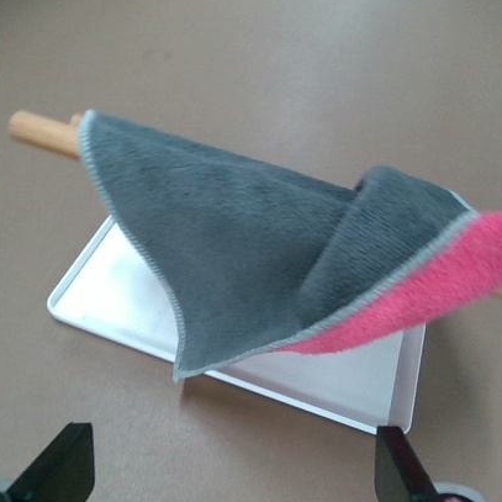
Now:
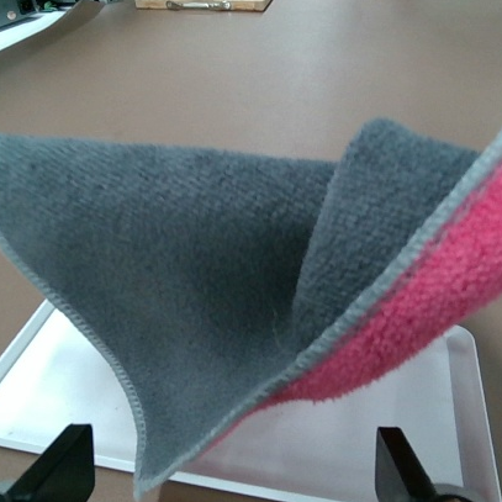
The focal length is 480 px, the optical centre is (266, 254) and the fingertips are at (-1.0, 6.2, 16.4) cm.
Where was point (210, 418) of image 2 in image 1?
[231, 340]
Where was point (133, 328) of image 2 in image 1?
[188, 274]
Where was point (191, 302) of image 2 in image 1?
[233, 270]
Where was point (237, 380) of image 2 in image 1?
[253, 320]
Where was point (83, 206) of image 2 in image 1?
[174, 203]
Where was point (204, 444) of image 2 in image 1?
[229, 362]
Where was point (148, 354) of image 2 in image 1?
[195, 291]
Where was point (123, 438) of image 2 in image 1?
[164, 336]
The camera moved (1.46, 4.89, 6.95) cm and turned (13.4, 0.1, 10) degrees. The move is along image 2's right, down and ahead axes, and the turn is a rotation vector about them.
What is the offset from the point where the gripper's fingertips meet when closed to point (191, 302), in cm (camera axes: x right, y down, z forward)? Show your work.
In image 1: (233, 270)
Lens distortion: small
With the camera's turn undone = (233, 270) rotated by (-13.4, -0.1, -10) degrees = (244, 391)
Shift in y = 391 - 302 = 89 px
Pixels from centre = 391 - 254 = 137 px
Depth = (focal length * move down - pixels from centre * move ahead) / shift = (480 * 4.89 - 137 * 6.95) / 89 = (2347.2 - 952.15) / 89 = 1395.05 / 89 = 15.7 cm
Right of the camera = (x - centre x) * depth / focal length = (191 - 266) * 15.7 / 480 = -2.5 cm
Down from the camera = (y - centre y) * depth / focal length = (302 - 254) * 15.7 / 480 = 1.6 cm
From the fingertips = (right, down, depth) - fingertips = (-2.5, 1.6, 15.7) - (-1.0, 6.2, 16.4) = (-1.5, -4.6, -0.7) cm
Would closing now pinch that exact spot? no
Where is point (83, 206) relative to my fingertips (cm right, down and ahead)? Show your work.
In image 1: (174, 203)
Lens distortion: small
With the camera's turn undone = (174, 203) rotated by (-13.4, -0.1, -10) degrees = (175, 332)
Shift in y = 332 - 206 = 126 px
Pixels from centre = 332 - 254 = 78 px
Depth = (focal length * move down - pixels from centre * move ahead) / shift = (480 * 4.89 - 78 * 6.95) / 126 = (2347.2 - 542.1) / 126 = 1805.1 / 126 = 14.3 cm
Right of the camera = (x - centre x) * depth / focal length = (83 - 266) * 14.3 / 480 = -5.5 cm
Down from the camera = (y - centre y) * depth / focal length = (206 - 254) * 14.3 / 480 = -1.4 cm
From the fingertips = (right, down, depth) - fingertips = (-5.5, -1.4, 14.3) - (-1.0, 6.2, 16.4) = (-4.5, -7.6, -2.1) cm
Would closing now pinch that exact spot? no
